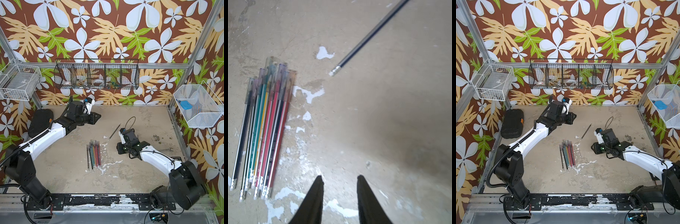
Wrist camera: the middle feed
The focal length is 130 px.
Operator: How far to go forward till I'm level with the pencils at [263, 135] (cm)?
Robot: 11.1 cm.
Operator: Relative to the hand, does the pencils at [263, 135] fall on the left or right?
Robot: left
